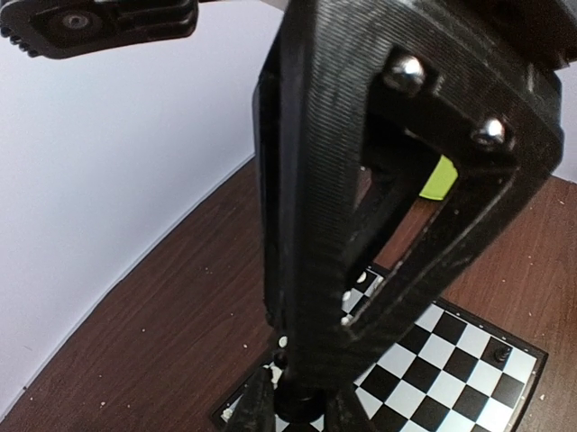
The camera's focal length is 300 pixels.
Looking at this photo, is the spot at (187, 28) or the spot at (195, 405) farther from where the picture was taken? The spot at (195, 405)
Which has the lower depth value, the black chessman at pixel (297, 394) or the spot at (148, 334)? The black chessman at pixel (297, 394)
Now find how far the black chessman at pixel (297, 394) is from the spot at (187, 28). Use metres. 0.111 metres
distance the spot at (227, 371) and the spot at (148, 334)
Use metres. 0.154 metres
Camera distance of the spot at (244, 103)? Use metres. 0.620 metres
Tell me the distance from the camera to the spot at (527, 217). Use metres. 0.378 metres
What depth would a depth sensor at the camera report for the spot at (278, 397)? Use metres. 0.083 metres
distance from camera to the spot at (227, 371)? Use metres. 0.345 metres
